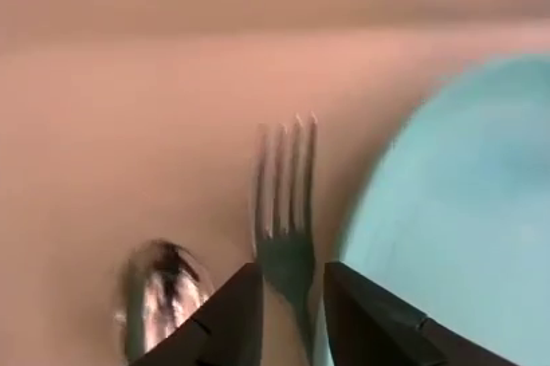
Suppose the spoon at (157, 302) is slid to the right in the camera's view while the gripper stays still. Relative to the gripper, is the spoon at (157, 302) moving toward it or away from it?

toward it

Tearing strips off a print of this image starting at its top, which of the spoon at (157, 302) or the fork at (285, 203) is torn away first?

the fork

